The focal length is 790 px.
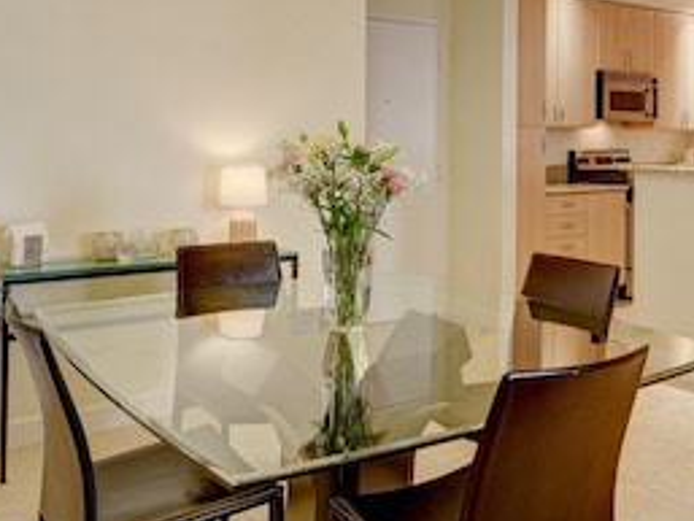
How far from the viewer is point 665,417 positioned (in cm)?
362

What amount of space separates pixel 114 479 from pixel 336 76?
96.9 inches

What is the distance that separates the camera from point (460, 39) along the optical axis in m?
5.45

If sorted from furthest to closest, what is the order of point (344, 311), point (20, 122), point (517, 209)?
point (517, 209) > point (20, 122) > point (344, 311)

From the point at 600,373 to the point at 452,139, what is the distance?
4305 mm

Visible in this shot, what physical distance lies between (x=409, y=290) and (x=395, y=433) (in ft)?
4.53

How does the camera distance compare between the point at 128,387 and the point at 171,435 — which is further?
the point at 128,387

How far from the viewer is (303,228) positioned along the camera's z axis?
4.05 metres

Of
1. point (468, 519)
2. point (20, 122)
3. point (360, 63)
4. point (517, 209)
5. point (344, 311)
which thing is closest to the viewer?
point (468, 519)

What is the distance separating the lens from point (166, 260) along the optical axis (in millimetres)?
3303

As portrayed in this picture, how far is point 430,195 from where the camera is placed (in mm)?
5581

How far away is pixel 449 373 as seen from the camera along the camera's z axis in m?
2.06

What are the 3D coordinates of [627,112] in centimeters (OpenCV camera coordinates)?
(231, -123, 619)

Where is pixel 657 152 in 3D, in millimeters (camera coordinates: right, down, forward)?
(2817, -988, 6862)

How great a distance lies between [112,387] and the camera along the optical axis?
1.92 meters

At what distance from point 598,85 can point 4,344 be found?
15.6ft

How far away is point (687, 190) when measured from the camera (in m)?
4.07

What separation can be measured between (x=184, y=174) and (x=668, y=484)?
2.36 metres

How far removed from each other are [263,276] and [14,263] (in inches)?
38.5

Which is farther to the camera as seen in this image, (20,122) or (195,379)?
(20,122)

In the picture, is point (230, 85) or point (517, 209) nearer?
point (230, 85)

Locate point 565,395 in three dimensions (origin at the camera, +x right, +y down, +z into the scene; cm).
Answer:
(39, 23, 142)

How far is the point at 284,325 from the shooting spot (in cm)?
252
